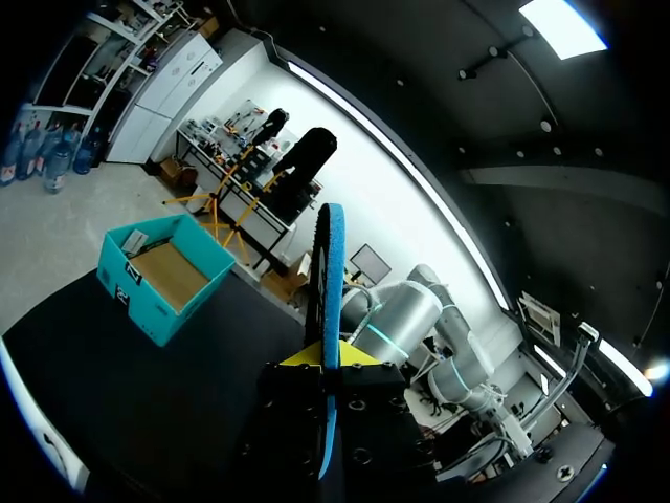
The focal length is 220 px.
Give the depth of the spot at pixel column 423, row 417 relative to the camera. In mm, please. about 2596 mm
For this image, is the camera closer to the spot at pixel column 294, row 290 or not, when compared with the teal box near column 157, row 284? no
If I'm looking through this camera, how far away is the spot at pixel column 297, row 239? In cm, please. about 335.6 cm
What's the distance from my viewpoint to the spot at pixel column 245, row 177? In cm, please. about 262.0 cm
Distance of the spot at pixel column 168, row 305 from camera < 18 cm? no
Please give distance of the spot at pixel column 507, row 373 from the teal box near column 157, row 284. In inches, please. about 244.5 in
